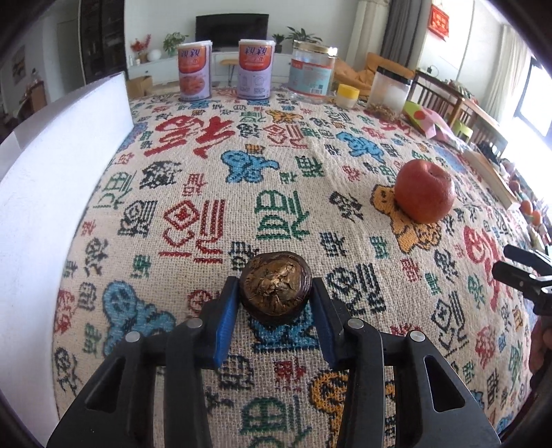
pixel (293,135) camera depth = 259 mm.
camera-to-pixel (309,175) distance = 210 mm.
d_depth(pixel (129,213), pixel (129,298)) = 44 mm.
depth reading for pixel (439,320) = 122 mm.
pixel (322,389) camera range = 95 mm.
pixel (424,281) depth (from camera) = 144 mm.
pixel (322,389) to pixel (293,135) dist = 270 mm.
